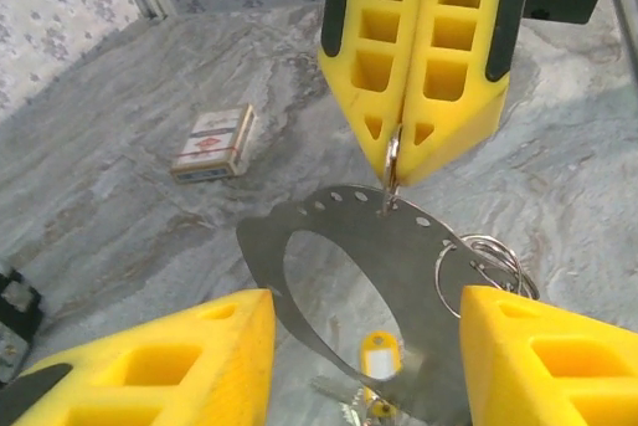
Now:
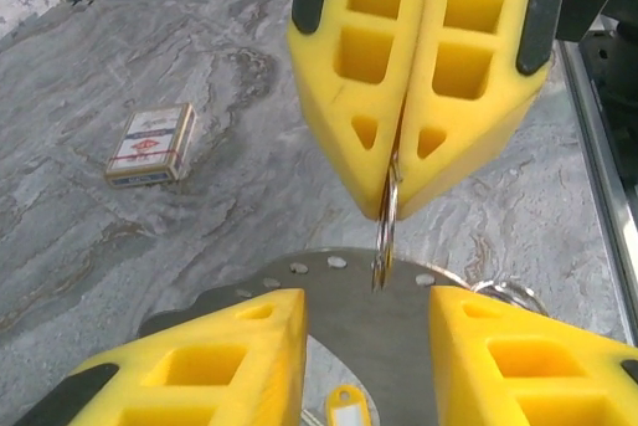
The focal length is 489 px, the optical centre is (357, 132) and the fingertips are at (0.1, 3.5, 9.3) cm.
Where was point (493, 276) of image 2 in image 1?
[548, 272]
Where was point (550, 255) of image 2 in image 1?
[612, 252]
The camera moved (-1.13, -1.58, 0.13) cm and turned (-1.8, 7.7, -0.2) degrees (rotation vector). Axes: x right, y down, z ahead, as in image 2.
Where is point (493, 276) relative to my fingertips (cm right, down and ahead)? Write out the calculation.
In image 1: (548, 272)
Lens distortion: small
Without the rotation = (548, 272) rotated by (1.8, -7.7, 0.2) degrees = (474, 251)
Shift in y = 251 − 276 = -25 px
Pixels from centre = 251 − 132 = 119 px
Depth = (focal length × move down − pixels from centre × move ahead) / shift = (489 × (-1.58) − 119 × 0.13) / (-25) = (-772.62 − 15.47) / (-25) = -788.09 / (-25) = 31.5 cm
Right of the camera = (x − centre x) × depth / focal length = (493 − 357) × 31.5 / 489 = 8.8 cm
Down from the camera = (y − centre y) × depth / focal length = (276 − 132) × 31.5 / 489 = 9.3 cm
Offset = (right, down, depth) − fingertips = (8.8, 9.3, 31.5) − (0.1, 3.5, 9.3) = (8.7, 5.8, 22.2) cm
Between the fingers? no
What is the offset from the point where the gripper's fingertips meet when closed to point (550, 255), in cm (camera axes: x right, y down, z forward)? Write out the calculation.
In image 1: (612, 252)
Lens distortion: small
Without the rotation = (612, 252) rotated by (1.8, -7.7, 0.2) degrees = (532, 230)
Shift in y = 230 − 255 = -25 px
Pixels from centre = 230 − 132 = 98 px
Depth = (focal length × move down − pixels from centre × move ahead) / shift = (489 × (-1.58) − 98 × 0.13) / (-25) = (-772.62 − 12.74) / (-25) = -785.36 / (-25) = 31.4 cm
Right of the camera = (x − centre x) × depth / focal length = (550 − 357) × 31.4 / 489 = 12.4 cm
Down from the camera = (y − centre y) × depth / focal length = (255 − 132) × 31.4 / 489 = 7.9 cm
Offset = (right, down, depth) − fingertips = (12.4, 7.9, 31.4) − (0.1, 3.5, 9.3) = (12.3, 4.4, 22.1) cm
Between the fingers? no
